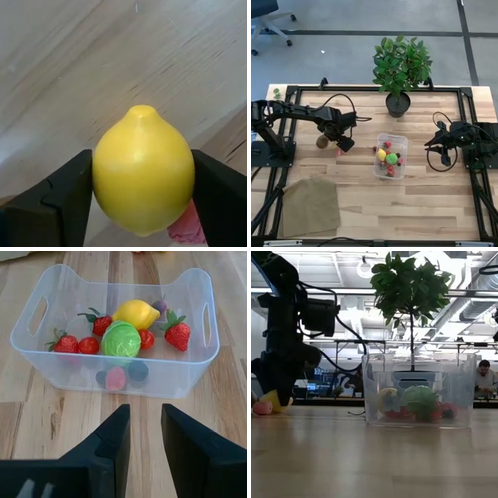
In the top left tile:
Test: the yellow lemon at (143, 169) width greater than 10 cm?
No
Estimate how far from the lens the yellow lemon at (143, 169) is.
Roughly 8.4 cm
